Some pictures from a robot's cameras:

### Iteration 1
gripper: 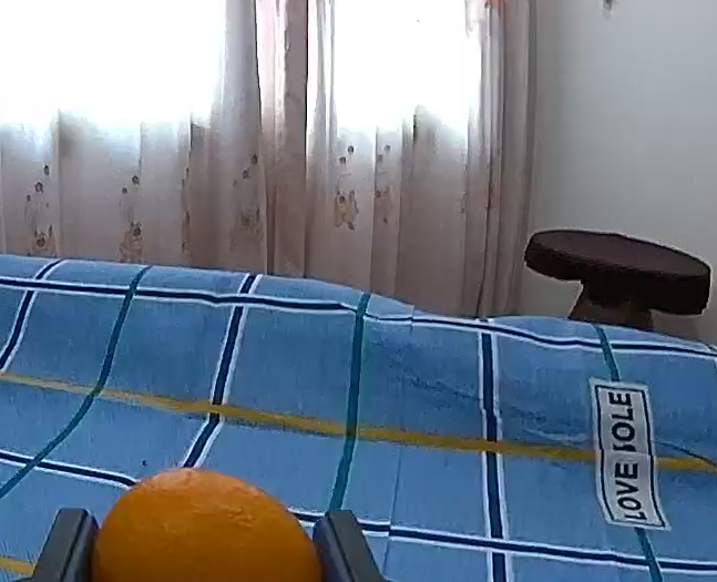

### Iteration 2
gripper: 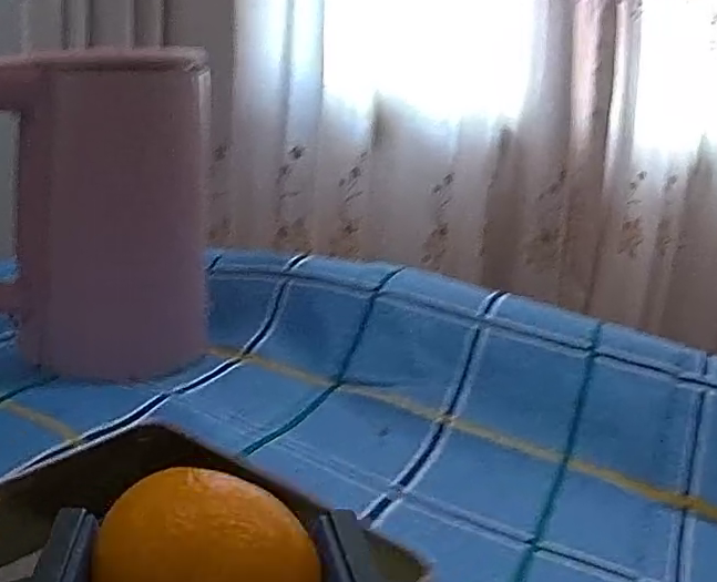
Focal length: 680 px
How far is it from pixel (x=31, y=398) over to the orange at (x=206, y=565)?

About 33.2 cm, straight-line.

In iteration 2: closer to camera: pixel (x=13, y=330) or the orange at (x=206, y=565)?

the orange at (x=206, y=565)

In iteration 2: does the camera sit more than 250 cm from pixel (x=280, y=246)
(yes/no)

no

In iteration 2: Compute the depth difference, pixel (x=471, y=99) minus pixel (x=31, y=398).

That's about 94.1 cm.

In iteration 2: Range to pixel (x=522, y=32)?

Roughly 133.0 cm from the viewpoint.

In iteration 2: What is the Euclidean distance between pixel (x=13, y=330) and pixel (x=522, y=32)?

They're about 120.4 cm apart.

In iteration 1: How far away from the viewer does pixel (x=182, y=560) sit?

Estimated at 9.5 cm.

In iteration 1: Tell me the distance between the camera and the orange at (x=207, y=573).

Around 9.4 cm.

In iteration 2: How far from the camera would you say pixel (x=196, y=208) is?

43.8 cm, roughly.

